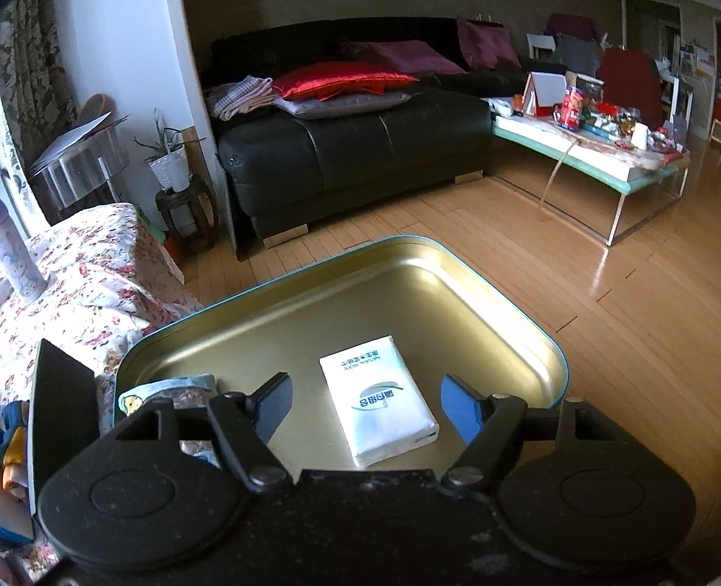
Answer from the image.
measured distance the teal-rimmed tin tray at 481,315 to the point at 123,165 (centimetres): 103
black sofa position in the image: 352,149
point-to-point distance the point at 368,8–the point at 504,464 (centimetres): 271
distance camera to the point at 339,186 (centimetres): 101
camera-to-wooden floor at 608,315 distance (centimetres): 69
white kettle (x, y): No white kettle visible
